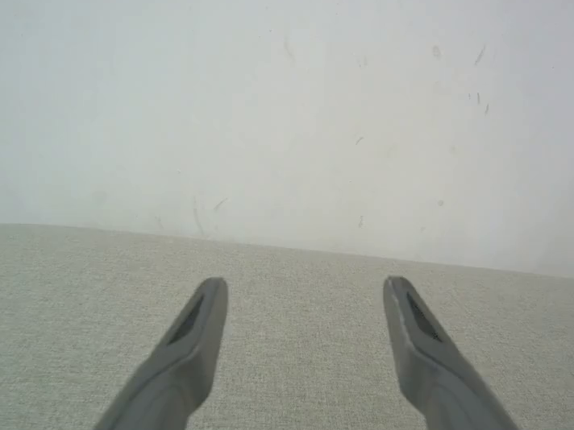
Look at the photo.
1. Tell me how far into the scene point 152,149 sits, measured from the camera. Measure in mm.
Its depth is about 605 mm.
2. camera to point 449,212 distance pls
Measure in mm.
Somewhere near 642 mm.
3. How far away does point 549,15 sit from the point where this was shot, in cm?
The depth is 52.1 cm.
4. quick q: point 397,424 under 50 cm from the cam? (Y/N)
Y
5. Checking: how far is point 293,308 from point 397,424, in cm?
Straight line: 13.7 cm.
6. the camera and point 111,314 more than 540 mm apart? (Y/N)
N
